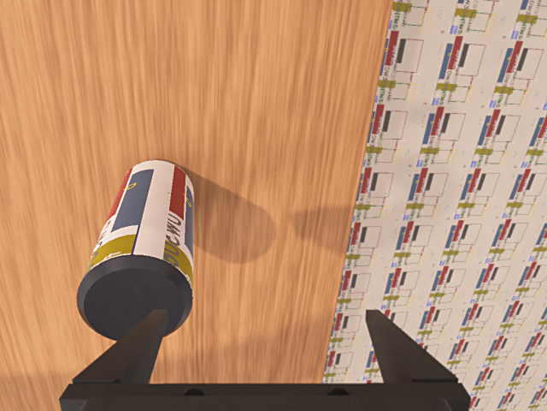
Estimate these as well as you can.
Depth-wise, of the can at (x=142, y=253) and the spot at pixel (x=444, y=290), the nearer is the can at (x=142, y=253).
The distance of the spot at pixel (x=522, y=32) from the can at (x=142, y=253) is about 56 inches.
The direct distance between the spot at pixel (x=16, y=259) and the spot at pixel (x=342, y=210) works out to 10 inches.
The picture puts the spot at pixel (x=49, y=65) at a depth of 10 inches.
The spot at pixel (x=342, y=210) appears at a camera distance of 13 inches.
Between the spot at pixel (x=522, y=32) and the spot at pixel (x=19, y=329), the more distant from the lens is the spot at pixel (x=522, y=32).
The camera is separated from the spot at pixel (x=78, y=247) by 12 inches.
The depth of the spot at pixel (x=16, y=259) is 12 inches.
